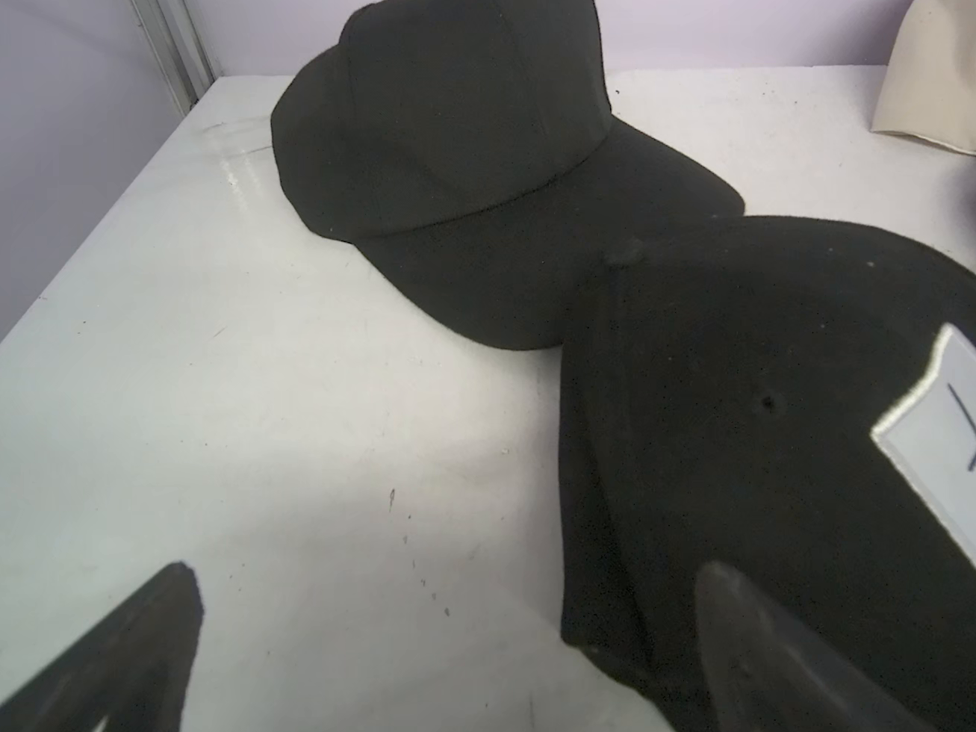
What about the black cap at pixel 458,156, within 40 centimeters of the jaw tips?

Yes.

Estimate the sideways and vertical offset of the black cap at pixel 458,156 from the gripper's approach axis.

0.2 centimeters to the right, then 4.0 centimeters up.

